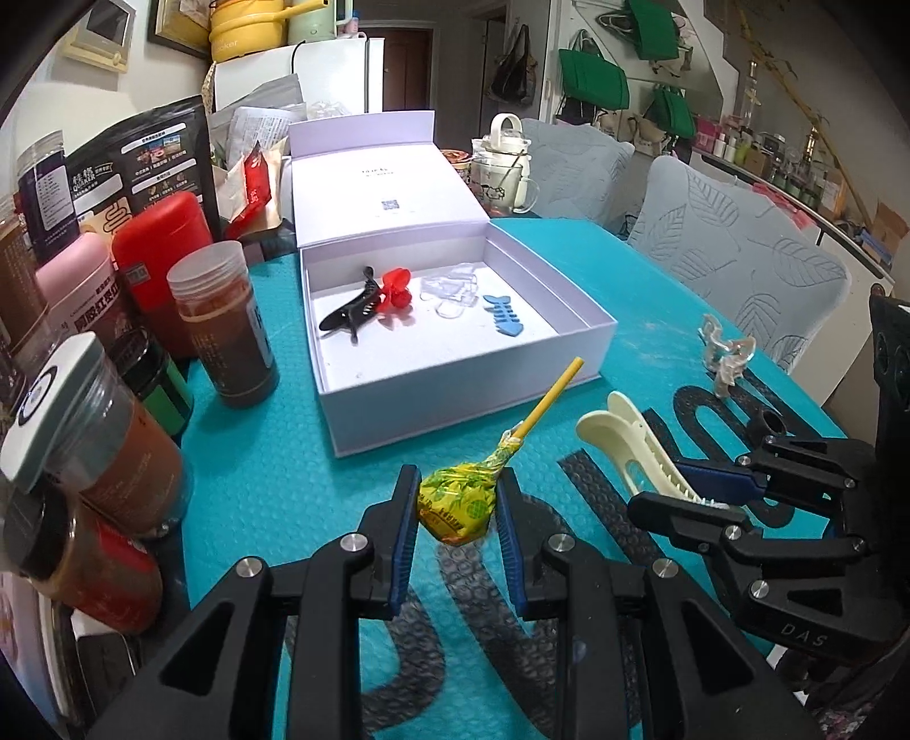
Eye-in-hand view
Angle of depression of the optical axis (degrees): 43
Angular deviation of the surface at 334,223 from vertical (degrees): 70
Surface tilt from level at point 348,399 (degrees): 86
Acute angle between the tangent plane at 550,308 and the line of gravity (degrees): 6
